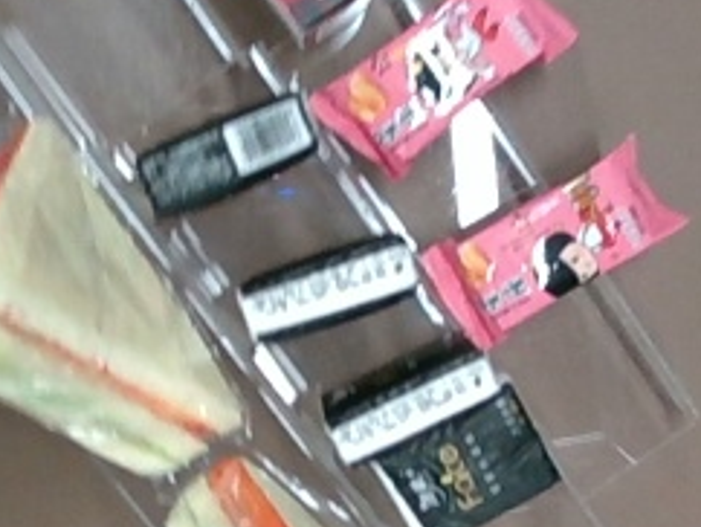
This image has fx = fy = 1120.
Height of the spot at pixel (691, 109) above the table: 0 mm
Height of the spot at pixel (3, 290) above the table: 256 mm
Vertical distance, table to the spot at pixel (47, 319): 240 mm
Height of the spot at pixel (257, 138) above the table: 145 mm
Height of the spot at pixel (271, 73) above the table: 21 mm
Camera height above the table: 600 mm
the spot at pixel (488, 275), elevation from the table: 66 mm
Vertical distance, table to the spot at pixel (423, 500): 118 mm
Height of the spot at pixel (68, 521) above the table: 0 mm
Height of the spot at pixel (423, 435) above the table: 130 mm
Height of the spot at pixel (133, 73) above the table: 15 mm
